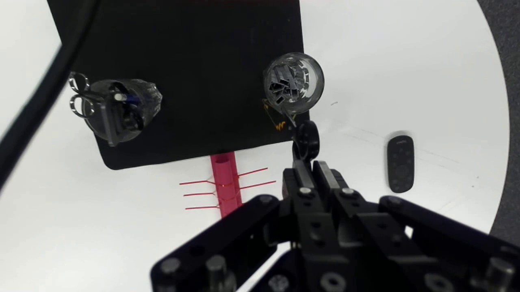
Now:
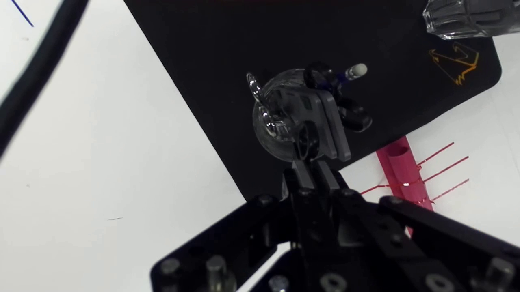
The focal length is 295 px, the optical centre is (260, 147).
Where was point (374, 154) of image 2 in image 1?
[208, 157]
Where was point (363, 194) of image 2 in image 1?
[192, 183]
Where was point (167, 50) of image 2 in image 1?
[64, 28]
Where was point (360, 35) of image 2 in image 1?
[215, 70]
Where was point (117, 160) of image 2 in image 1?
[1, 96]
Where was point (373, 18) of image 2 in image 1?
[227, 62]
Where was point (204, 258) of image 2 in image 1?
on the gripper
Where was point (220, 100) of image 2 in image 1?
[98, 79]
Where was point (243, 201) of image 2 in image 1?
[99, 160]
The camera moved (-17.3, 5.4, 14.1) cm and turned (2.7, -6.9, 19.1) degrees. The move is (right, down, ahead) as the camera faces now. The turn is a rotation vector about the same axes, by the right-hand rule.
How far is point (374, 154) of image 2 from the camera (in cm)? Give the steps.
Match in image 1: (208, 157)
Lens distortion: small
Corrected for the turn = (208, 157) rotated by (-2.7, 6.9, -19.1) degrees = (252, 181)
Parallax in x = 252 - 374 = -122 px
Pixels from centre = 252 - 260 = -8 px
Depth = (focal length * move right - pixels from centre * move ahead) / parallax = (295 * (-17.3) - (-8) * 14.1) / (-122) = (-5103.5 - (-112.8)) / (-122) = -4990.7 / (-122) = 40.9 cm
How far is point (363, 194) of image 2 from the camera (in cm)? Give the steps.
Match in image 1: (192, 183)
Lens distortion: small
Corrected for the turn = (192, 183) rotated by (-2.7, 6.9, -19.1) degrees = (245, 211)
Parallax in x = 245 - 363 = -118 px
Pixels from centre = 245 - 260 = -15 px
Depth = (focal length * move right - pixels from centre * move ahead) / parallax = (295 * (-17.3) - (-15) * 14.1) / (-118) = (-5103.5 - (-211.5)) / (-118) = -4892 / (-118) = 41.5 cm
